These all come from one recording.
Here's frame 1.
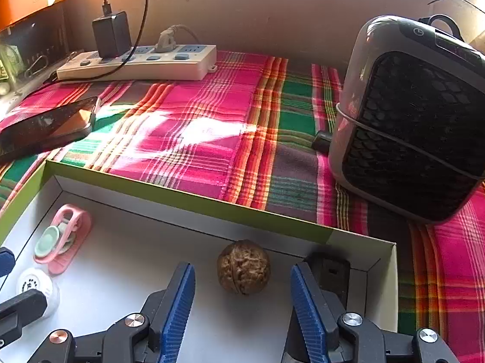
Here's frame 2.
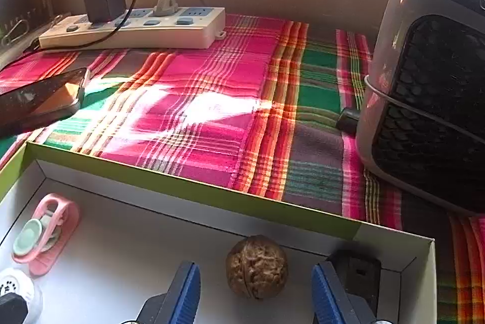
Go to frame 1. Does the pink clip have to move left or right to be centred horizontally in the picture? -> right
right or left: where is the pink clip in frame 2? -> left
